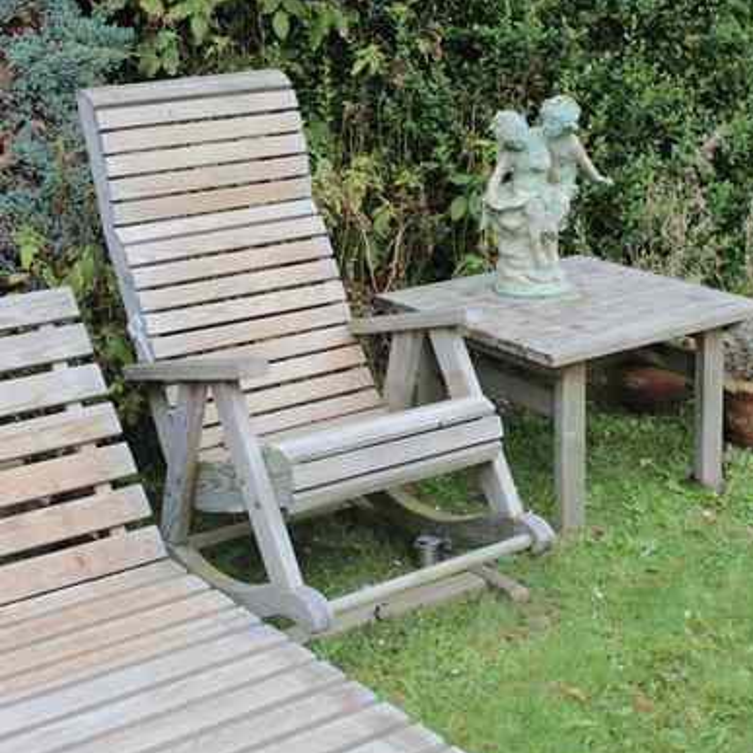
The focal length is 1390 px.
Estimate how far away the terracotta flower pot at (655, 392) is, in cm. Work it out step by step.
Edge pixels: (621, 388), (688, 388)
Physical size ≈ 23.9 cm
Size in pixels = 688 − 621 = 67 px
Distance = focal length × physical size ÷ size in pixels = 1390 × 23.9 ÷ 67 = 495.8 cm
